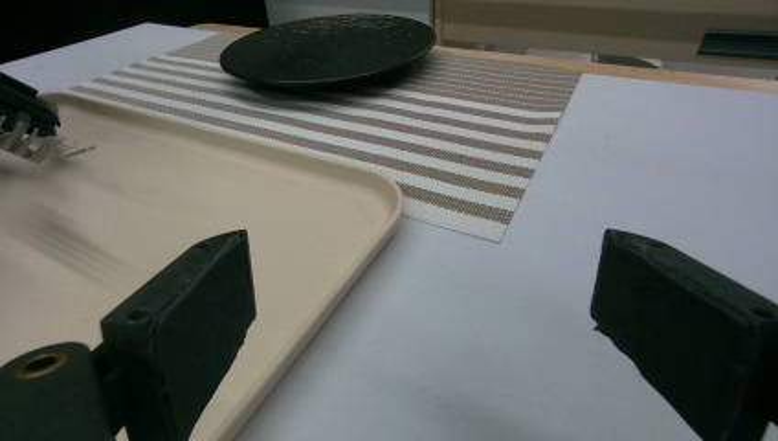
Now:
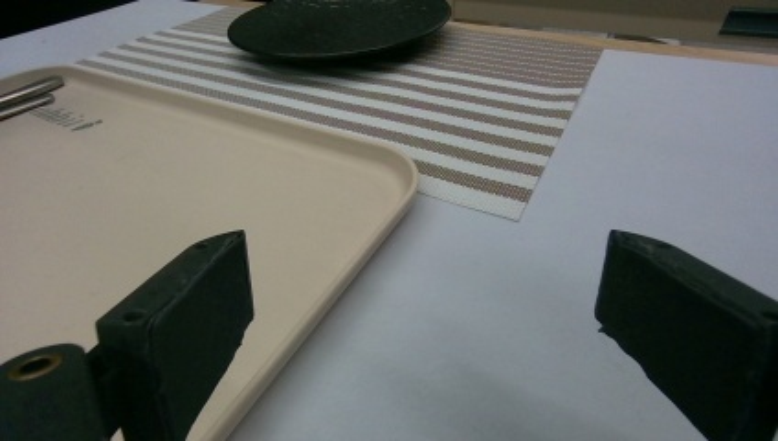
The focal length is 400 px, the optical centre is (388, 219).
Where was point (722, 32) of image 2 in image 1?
[699, 52]
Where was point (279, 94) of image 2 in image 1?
[270, 119]
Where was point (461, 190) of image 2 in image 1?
[445, 212]
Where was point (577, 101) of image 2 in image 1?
[556, 125]
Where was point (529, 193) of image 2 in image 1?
[510, 215]
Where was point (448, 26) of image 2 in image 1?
[435, 51]
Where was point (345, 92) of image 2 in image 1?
[335, 118]
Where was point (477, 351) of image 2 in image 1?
[459, 371]
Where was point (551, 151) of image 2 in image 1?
[531, 173]
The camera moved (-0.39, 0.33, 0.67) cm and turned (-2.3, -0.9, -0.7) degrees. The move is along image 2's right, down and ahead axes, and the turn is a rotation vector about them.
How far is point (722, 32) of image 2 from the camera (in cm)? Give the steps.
Match in image 1: (699, 52)
Lens distortion: small
Without the rotation = (699, 52) rotated by (2.3, 0.9, 0.7) degrees = (717, 35)
Parallax in x = 717 − 722 = -5 px, too small to triangulate
Depth ≈ 107.9 cm
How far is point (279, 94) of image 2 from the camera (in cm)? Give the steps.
Match in image 1: (270, 119)
Lens distortion: small
Without the rotation = (270, 119) rotated by (2.3, 0.9, 0.7) degrees = (277, 101)
Parallax in y = 101 − 94 = 7 px, too small to triangulate
Depth ≈ 30.4 cm
